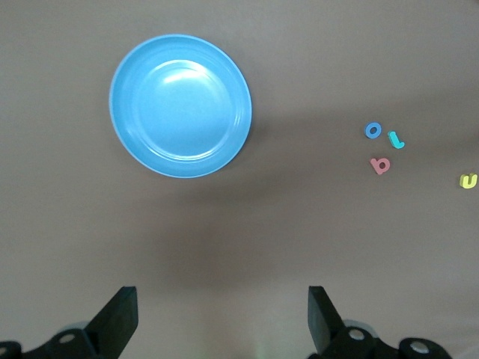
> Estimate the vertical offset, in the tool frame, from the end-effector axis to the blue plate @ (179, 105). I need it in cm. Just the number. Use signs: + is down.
-15.2
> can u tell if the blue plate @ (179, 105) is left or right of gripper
left
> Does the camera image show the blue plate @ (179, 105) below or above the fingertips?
above
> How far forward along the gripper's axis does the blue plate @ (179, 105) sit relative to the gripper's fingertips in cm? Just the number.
27.3
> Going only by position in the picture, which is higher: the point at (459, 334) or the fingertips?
the fingertips
